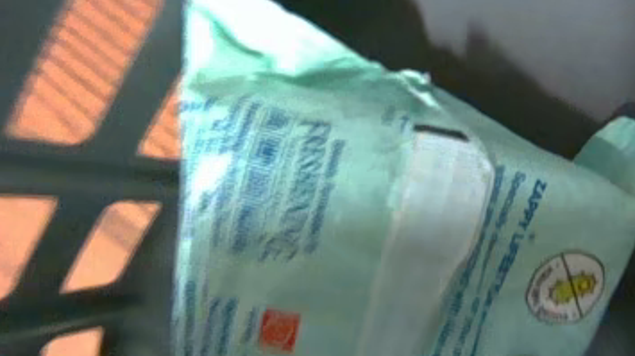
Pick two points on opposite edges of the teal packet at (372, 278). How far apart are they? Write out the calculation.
Real size: about 6.9 cm
Edge pixels: (177, 267), (610, 293)
Size in the image = sqrt((610 - 177)^2 + (293 - 267)^2) = 434 px
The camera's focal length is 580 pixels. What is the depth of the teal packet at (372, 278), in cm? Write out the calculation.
Depth = focal length * real size / size in the image = 580 * 6.9 / 434 = 9.2 cm
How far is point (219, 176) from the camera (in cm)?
8.2
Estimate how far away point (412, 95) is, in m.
0.089
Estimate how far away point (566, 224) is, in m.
0.091
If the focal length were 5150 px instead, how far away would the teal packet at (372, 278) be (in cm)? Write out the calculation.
Depth = focal length * real size / size in the image = 5150 * 6.9 / 434 = 81.9 cm
